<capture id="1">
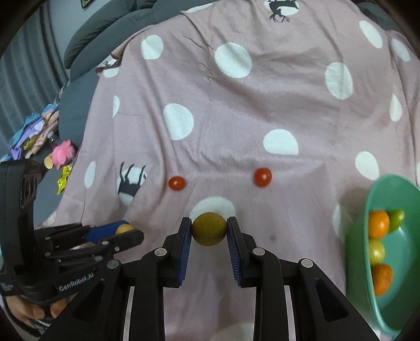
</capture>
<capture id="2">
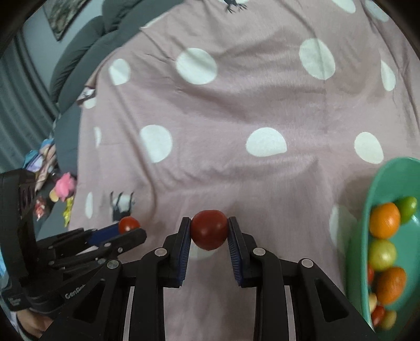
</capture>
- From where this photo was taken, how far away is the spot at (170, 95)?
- 26.4 cm.
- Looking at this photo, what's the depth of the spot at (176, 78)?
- 23.5 cm.
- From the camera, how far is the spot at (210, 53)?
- 19.4 cm.
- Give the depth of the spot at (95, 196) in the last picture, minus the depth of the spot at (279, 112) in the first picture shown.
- 7.1 cm.
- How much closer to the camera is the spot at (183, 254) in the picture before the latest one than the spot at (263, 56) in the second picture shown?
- 9.8 cm.
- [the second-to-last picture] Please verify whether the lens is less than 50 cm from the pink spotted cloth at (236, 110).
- Yep.
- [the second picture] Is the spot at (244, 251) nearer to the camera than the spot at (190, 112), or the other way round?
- The spot at (244, 251).
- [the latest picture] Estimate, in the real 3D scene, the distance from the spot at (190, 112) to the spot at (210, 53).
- 11.3 cm.
